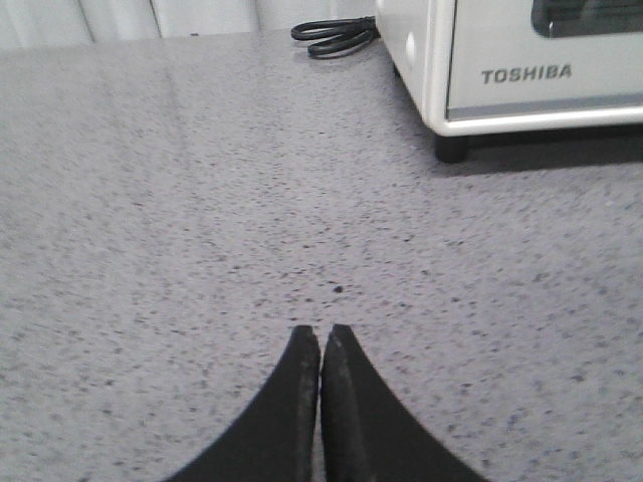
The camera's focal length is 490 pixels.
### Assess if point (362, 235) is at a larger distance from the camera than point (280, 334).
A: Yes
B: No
A

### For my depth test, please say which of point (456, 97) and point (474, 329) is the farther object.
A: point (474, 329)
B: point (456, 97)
B

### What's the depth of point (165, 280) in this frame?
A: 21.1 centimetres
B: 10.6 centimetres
A

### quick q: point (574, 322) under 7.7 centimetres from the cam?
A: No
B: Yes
A

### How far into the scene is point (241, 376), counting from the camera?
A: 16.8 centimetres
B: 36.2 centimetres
A

